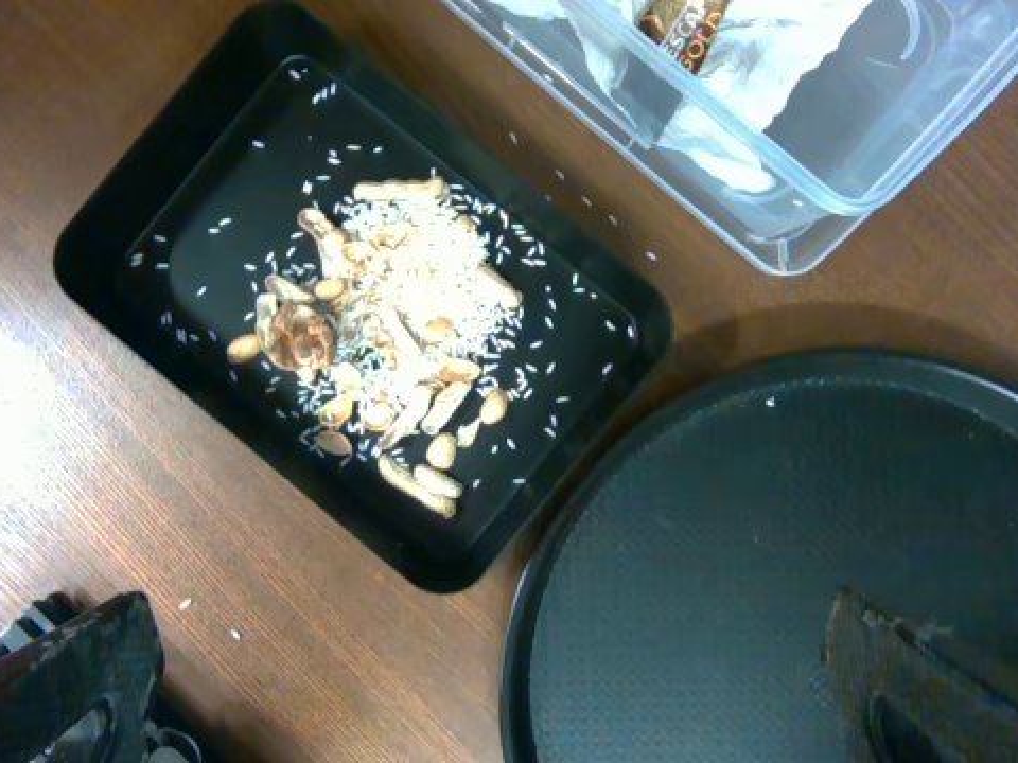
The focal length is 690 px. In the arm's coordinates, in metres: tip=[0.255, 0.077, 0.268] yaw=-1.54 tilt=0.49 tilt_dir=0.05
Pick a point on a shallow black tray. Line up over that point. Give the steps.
Shallow black tray: pixel (281, 102)
Spot straight below the gripper: (504, 464)
Offset right in the image: about -0.125 m
Offset up in the image: about 0.199 m
Image right, in the arm's axes = (cos(yaw), sin(yaw)) = (cos(-1.54), sin(-1.54)) = (0.031, -1.000)
Image up, in the arm's axes = (-sin(yaw), cos(yaw)) = (1.000, 0.031)
Move = offset right * image right + offset up * image up = -0.125 * (0.031, -1.000) + 0.199 * (1.000, 0.031) = (0.195, 0.131) m
Target = tip + move = (0.255, 0.077) + (0.195, 0.131) = (0.450, 0.208) m
Distance to move = sqrt(0.195^2 + 0.131^2) = 0.235 m
Lined up before the move (within 0.02 m)? 0.235 >= 0.02, so no
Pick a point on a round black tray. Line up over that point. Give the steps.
Round black tray: pixel (866, 469)
Spot straight below the gripper: (504, 464)
Offset right in the image: about 0.195 m
Offset up in the image: about -0.002 m
Image right, in the arm's axes = (cos(yaw), sin(yaw)) = (cos(-1.54), sin(-1.54)) = (0.031, -1.000)
Image up, in the arm's axes = (-sin(yaw), cos(yaw)) = (1.000, 0.031)
Move = offset right * image right + offset up * image up = 0.195 * (0.031, -1.000) + (-0.002) * (1.000, 0.031) = (0.004, -0.195) m
Target = tip + move = (0.255, 0.077) + (0.004, -0.195) = (0.259, -0.118) m
Distance to move = sqrt(0.004^2 + (-0.195)^2) = 0.195 m
Lined up before the move (within 0.02 m)? 0.195 >= 0.02, so no
